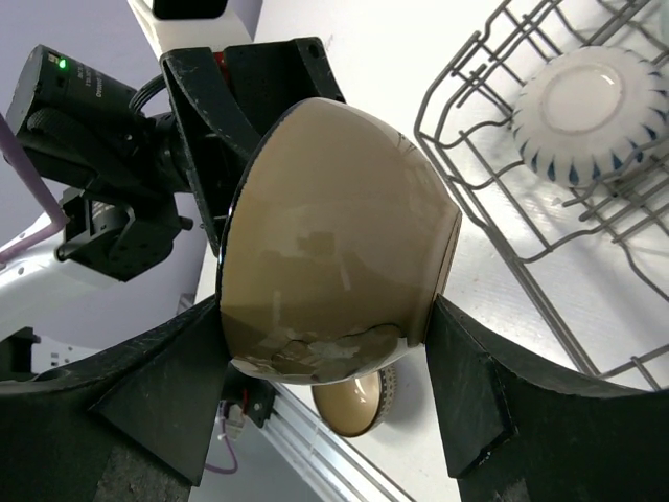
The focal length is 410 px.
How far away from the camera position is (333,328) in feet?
0.391

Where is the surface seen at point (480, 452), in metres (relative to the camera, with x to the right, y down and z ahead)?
(0.029, 0.043, 0.087)

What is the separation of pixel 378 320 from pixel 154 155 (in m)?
0.203

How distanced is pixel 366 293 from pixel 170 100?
0.437 feet

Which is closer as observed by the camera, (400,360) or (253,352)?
(253,352)

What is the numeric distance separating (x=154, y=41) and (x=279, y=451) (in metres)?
0.583

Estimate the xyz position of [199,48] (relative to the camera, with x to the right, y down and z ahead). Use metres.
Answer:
(-0.064, -0.089, 0.181)

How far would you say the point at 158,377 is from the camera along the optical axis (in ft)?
0.293

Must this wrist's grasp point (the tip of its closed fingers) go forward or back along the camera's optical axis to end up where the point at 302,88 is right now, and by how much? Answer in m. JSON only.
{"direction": "forward", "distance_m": 0.078}

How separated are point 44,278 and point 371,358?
285 mm

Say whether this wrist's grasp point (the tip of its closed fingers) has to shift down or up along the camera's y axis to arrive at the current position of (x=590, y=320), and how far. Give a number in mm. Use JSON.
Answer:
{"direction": "down", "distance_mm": 42}

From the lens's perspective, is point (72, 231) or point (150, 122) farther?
point (72, 231)

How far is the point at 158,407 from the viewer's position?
90 mm

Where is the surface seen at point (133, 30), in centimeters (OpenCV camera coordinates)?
(-37.6, -39.1, 73.1)

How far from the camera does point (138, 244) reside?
11.63 inches

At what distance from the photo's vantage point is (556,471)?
0.061 metres

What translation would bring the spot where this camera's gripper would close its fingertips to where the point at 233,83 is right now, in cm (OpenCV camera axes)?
(-4.8, -10.0, 5.3)

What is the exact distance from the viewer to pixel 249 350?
0.123 meters

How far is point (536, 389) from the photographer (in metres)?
0.065

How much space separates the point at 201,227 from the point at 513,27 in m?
0.704

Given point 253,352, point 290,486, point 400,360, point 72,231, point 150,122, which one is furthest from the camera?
point 290,486

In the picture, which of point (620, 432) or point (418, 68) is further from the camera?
point (418, 68)

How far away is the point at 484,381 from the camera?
0.276 feet

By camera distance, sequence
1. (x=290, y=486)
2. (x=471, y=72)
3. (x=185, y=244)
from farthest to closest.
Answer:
(x=185, y=244), (x=290, y=486), (x=471, y=72)

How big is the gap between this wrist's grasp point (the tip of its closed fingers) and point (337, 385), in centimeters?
38.6

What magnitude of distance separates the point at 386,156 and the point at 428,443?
397 millimetres

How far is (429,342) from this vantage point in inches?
5.45
